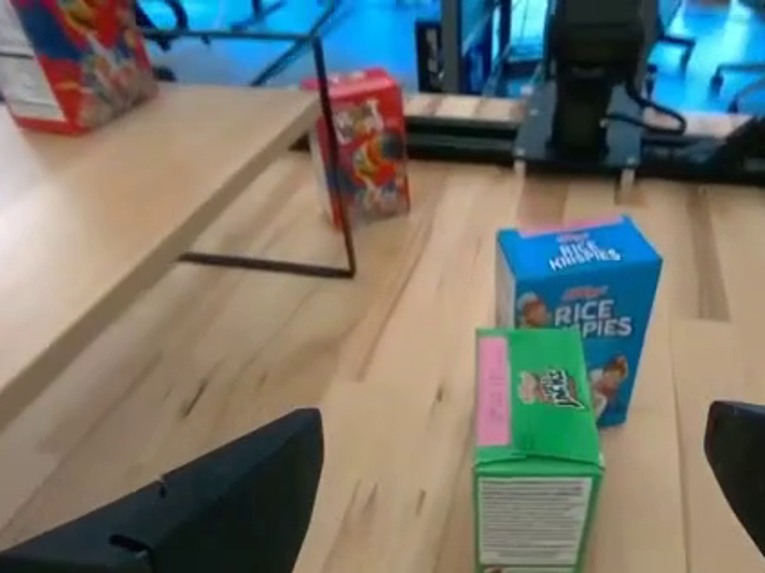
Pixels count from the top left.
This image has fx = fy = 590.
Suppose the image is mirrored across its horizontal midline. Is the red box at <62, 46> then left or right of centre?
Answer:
left
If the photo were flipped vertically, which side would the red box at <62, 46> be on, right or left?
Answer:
left
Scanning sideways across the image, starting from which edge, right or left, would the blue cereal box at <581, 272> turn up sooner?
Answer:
right
